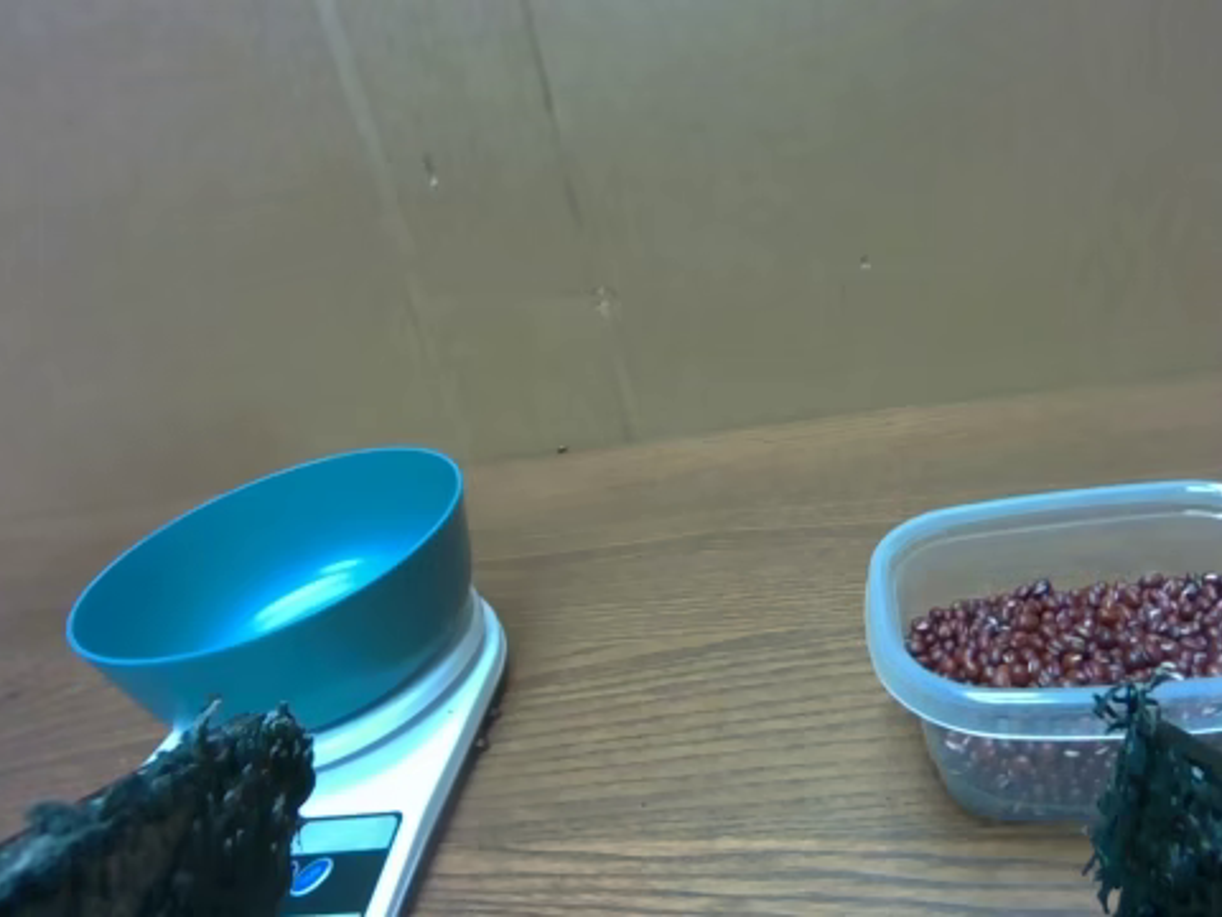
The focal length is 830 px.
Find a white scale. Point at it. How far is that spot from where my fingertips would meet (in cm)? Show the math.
Where the fingertips would meet: pixel (714, 758), depth ≈ 9.5 cm
White scale: pixel (398, 752), depth ≈ 34.4 cm
Forward = object depth - fingertip depth = 34.4 - 9.5 = 24.9 cm
Right of the fingertips ≈ -13.2 cm
Down from the fingertips ≈ 9.0 cm
Straight-line distance = √(forward² + right² + down²) = √(24.9² + (-13.2)² + 9.0²) = 29.6 cm
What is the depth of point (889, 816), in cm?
30.0
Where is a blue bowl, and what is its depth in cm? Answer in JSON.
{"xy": [260, 597], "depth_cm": 42.4}
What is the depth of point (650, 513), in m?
0.54
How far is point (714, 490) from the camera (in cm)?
55.1
